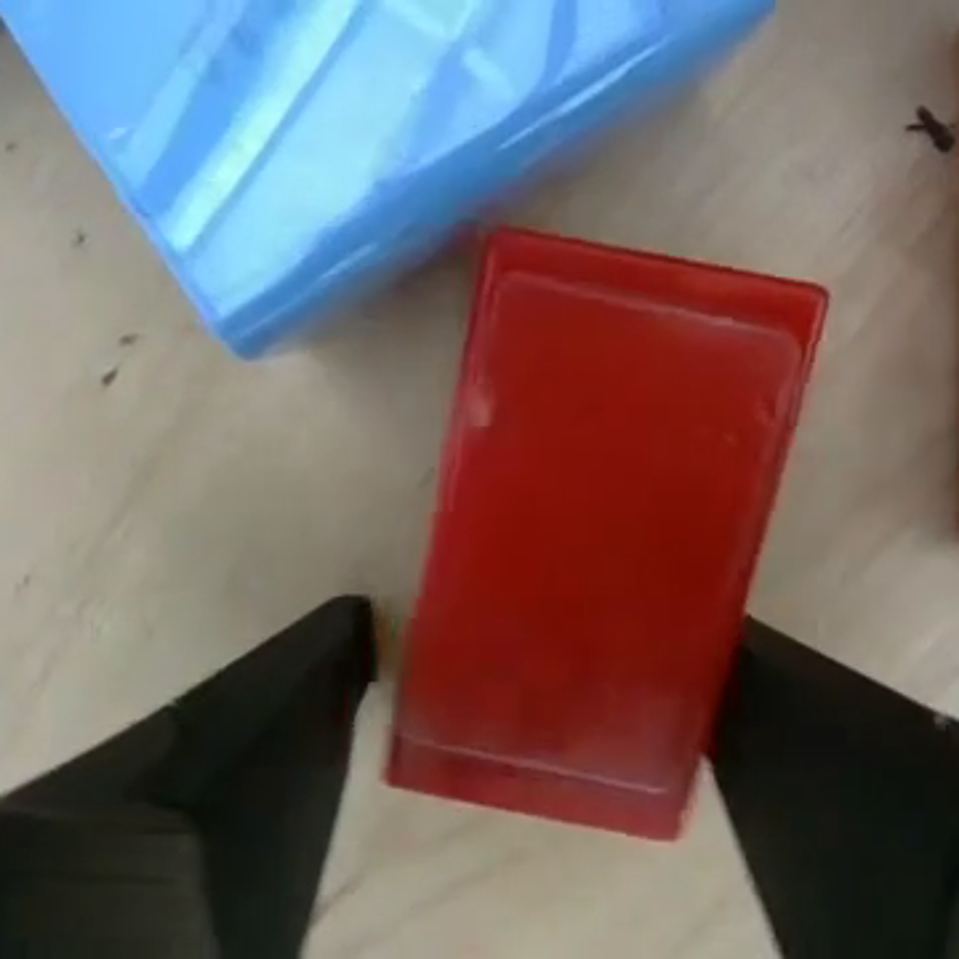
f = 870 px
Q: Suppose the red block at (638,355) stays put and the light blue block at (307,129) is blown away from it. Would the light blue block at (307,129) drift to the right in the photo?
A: no
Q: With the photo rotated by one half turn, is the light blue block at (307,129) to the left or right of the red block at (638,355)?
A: right
